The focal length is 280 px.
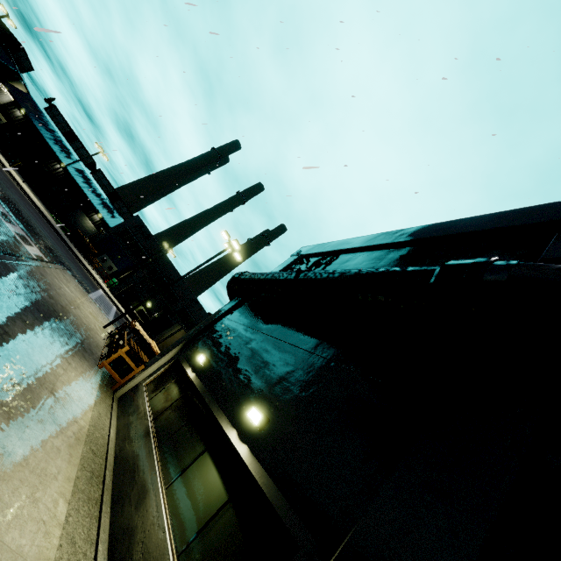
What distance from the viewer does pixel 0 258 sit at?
9.30 metres

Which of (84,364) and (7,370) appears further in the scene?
(84,364)

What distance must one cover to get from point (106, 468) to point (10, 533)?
3.50 meters

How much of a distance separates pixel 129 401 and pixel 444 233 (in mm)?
11588

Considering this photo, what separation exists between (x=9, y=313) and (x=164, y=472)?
5688 mm

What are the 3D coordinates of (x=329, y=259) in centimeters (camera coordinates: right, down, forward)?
(213, -94, 1226)

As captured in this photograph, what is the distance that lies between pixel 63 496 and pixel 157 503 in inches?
58.3

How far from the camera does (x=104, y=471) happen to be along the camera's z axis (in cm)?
641

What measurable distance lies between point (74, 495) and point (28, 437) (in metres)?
1.36

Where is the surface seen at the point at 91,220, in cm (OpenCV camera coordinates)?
(-3350, -1065, 4975)

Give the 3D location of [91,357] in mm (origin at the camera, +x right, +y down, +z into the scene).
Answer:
(-7324, 2974, 10875)

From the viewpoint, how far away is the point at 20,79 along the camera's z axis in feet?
136

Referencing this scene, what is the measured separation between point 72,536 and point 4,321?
5.10 m

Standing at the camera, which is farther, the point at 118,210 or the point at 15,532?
the point at 118,210

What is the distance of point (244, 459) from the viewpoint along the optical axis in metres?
4.88

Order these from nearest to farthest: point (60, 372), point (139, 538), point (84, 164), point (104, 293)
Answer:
point (139, 538)
point (60, 372)
point (104, 293)
point (84, 164)

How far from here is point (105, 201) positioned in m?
50.1

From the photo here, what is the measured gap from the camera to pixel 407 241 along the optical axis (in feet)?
29.6

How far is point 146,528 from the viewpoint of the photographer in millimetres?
4684

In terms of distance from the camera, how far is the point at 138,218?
4666cm

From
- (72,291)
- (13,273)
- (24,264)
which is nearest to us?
(13,273)

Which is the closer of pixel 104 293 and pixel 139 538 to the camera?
pixel 139 538

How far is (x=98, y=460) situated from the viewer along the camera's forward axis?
6.53m
